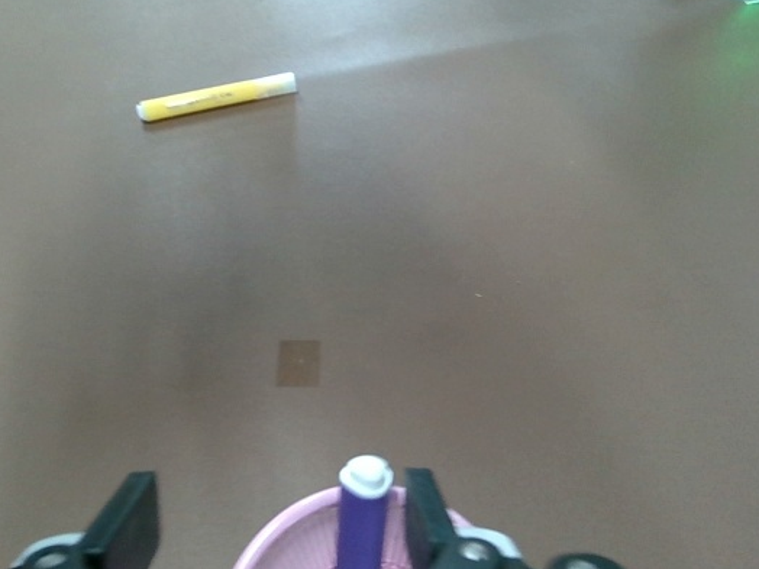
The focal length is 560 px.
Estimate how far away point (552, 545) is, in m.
0.25
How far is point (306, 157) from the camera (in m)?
0.43
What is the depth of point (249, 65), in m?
0.51
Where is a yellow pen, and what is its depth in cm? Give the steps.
Location: (216, 97)
Opposite edges: (136, 113), (296, 82)
Span in pixels = sqrt((296 - 136)^2 + (113 - 82)^2) = 163 px
Real span ≈ 13.6 cm
Depth = focal length * real span / span in pixels = 560 * 13.6 / 163 = 46.7 cm
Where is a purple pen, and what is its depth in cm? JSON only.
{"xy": [361, 550], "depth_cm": 16.3}
